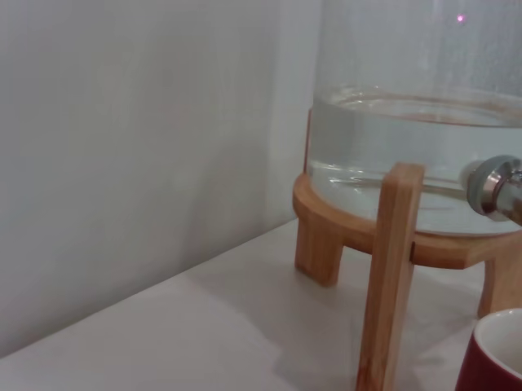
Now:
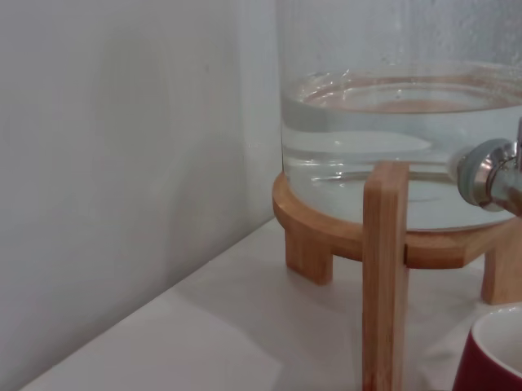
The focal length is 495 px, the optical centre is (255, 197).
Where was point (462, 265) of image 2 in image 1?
[463, 268]
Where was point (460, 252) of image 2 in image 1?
[463, 255]
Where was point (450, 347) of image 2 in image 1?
[442, 354]
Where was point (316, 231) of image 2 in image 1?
[331, 223]
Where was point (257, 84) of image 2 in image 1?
[286, 93]
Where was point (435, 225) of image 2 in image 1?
[442, 229]
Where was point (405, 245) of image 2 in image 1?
[413, 243]
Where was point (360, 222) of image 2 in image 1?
[373, 219]
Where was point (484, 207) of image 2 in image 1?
[489, 215]
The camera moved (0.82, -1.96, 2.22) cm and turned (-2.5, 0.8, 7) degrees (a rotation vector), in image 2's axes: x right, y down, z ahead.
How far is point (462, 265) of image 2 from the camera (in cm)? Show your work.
In image 1: (463, 268)
Lens distortion: small
Corrected for the turn = (463, 268) rotated by (2.5, -0.8, -7) degrees = (460, 221)
Parallax in y = 221 − 265 = -44 px
Pixels from centre = 221 − 197 = 24 px
Depth = (focal length × move down − pixels from centre × move ahead) / parallax = (495 × (-1.96) − 24 × 2.22) / (-44) = (-970.2 − 53.28) / (-44) = -1023.48 / (-44) = 23.3 cm
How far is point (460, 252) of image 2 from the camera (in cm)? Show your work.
In image 1: (463, 255)
Lens distortion: small
Corrected for the turn = (463, 255) rotated by (2.5, -0.8, -7) degrees = (458, 208)
Parallax in y = 208 − 252 = -44 px
Pixels from centre = 208 − 197 = 11 px
Depth = (focal length × move down − pixels from centre × move ahead) / parallax = (495 × (-1.96) − 11 × 2.22) / (-44) = (-970.2 − 24.42) / (-44) = -994.62 / (-44) = 22.6 cm
